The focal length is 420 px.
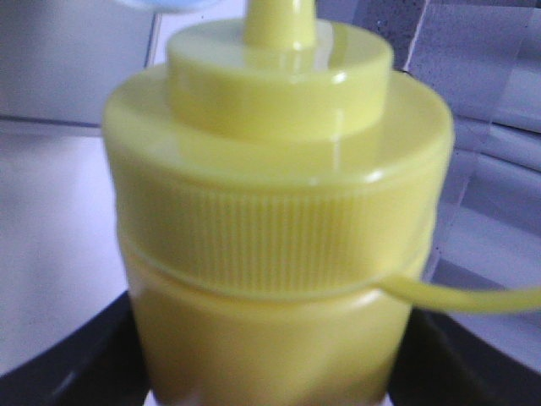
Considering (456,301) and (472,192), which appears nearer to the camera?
(456,301)

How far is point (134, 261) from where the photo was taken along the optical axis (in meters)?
0.07

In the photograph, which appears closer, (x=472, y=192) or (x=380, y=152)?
(x=380, y=152)

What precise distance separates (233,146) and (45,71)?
0.12m

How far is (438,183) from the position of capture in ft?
0.27

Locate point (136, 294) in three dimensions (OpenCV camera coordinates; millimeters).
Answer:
(-24, 19, 77)

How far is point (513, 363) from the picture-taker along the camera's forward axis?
72 millimetres

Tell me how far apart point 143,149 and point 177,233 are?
13 mm

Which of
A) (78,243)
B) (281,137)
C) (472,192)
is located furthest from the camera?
(472,192)

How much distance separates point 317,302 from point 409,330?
0.111 ft

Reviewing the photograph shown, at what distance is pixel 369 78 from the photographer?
6.8 cm

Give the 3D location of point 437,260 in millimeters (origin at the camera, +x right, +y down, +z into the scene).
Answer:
(341, 136, 843)

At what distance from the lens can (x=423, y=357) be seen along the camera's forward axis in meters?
0.08

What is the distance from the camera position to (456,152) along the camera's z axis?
0.56 m

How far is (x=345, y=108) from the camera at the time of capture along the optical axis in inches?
2.51

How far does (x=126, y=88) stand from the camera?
7.6cm

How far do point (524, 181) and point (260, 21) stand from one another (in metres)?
0.86

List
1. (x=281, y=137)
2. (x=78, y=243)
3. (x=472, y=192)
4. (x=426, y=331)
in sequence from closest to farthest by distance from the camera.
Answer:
1. (x=281, y=137)
2. (x=426, y=331)
3. (x=78, y=243)
4. (x=472, y=192)

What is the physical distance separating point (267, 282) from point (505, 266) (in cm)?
89.2

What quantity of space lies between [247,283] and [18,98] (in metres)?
0.12

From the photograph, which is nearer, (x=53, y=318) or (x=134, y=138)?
(x=134, y=138)

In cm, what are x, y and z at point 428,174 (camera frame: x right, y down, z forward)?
(2.8, -0.3, 7.2)

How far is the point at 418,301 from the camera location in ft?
0.23
